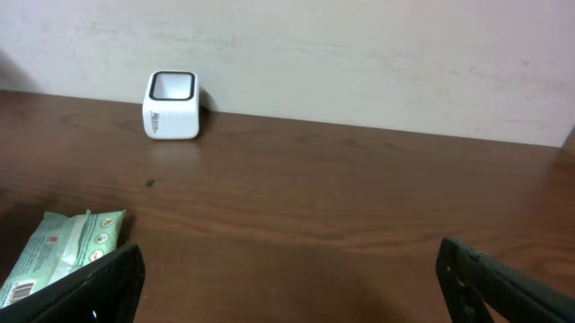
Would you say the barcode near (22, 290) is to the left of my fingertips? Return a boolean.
true
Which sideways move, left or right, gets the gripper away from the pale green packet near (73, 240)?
right
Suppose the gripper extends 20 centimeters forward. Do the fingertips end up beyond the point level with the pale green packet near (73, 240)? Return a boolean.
true
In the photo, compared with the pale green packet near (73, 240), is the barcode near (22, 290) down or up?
down
